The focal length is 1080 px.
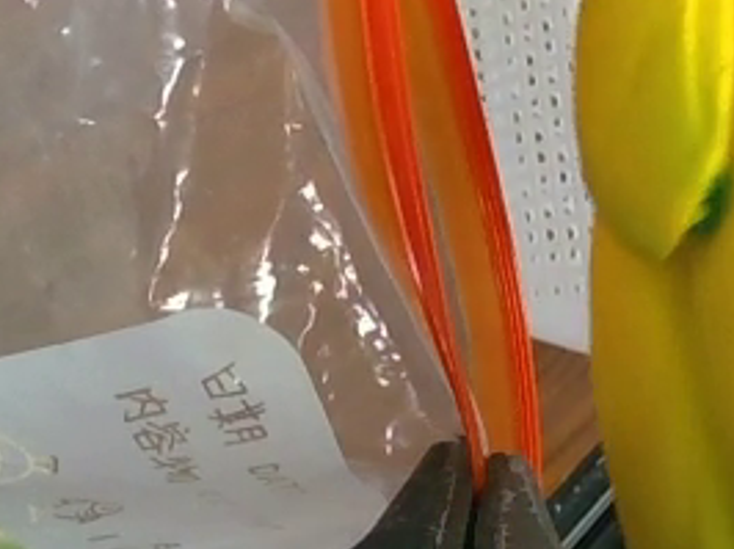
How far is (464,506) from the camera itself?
11.7cm

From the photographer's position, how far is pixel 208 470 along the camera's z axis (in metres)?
0.124

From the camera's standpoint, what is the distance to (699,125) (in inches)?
4.21

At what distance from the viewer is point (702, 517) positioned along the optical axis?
11.8 cm

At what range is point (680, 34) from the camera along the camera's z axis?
0.109 m

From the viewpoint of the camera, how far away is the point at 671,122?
11.0 centimetres

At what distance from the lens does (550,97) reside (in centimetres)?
42.5
